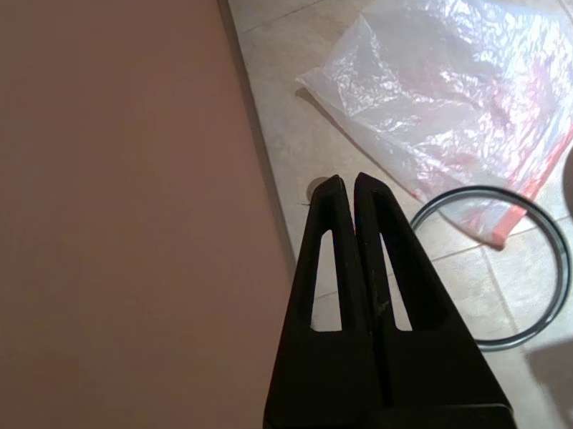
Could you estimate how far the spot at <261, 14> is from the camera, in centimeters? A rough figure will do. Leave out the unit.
99
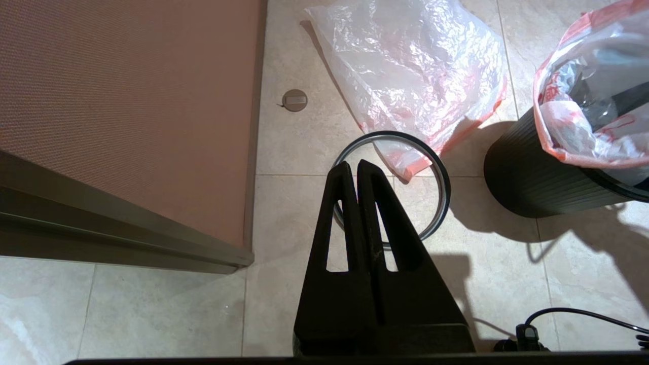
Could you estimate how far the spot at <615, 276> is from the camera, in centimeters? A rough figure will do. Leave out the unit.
68
